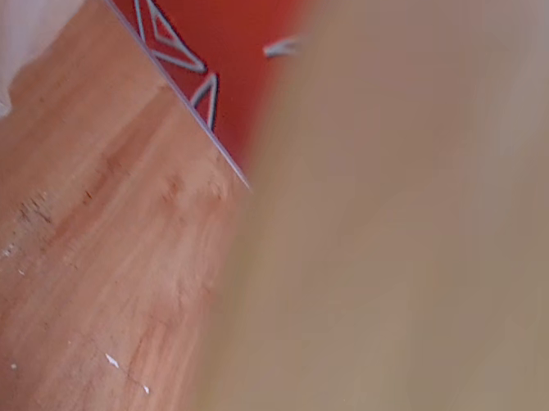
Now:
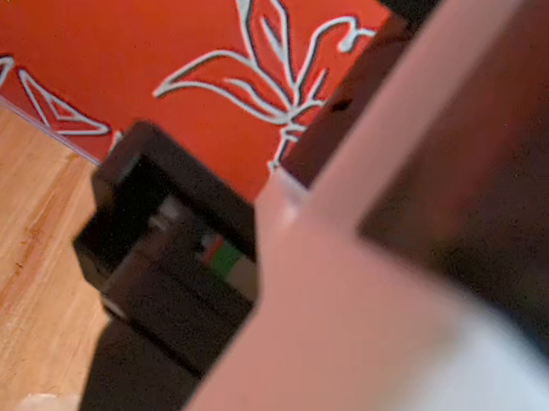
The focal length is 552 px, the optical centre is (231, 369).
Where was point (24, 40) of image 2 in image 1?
out of view
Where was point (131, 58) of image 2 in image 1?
[255, 5]
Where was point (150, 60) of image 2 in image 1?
[274, 16]
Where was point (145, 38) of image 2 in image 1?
out of view
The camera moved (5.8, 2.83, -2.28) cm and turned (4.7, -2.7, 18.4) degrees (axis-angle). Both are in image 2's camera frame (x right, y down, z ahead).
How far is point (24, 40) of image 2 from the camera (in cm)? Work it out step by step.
In image 1: out of view, so can't triangulate
Depth by eye: about 59.9 cm
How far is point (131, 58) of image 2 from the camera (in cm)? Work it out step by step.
In image 1: (255, 5)
Lens distortion: small, but non-square pixels can throw off triangulation
Depth by eye: about 60.6 cm
